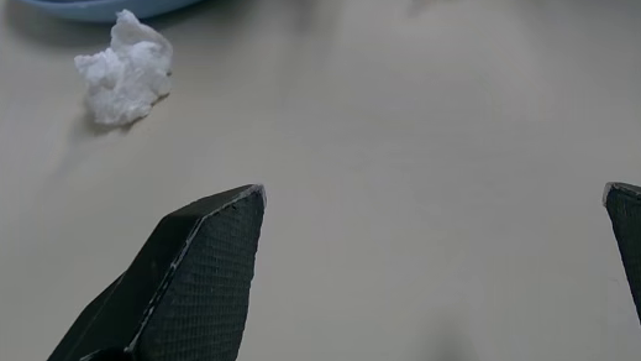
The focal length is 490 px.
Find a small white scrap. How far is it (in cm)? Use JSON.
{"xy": [125, 77], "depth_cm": 22.6}
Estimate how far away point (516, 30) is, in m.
0.23
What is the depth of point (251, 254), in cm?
9.4
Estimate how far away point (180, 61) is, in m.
0.26
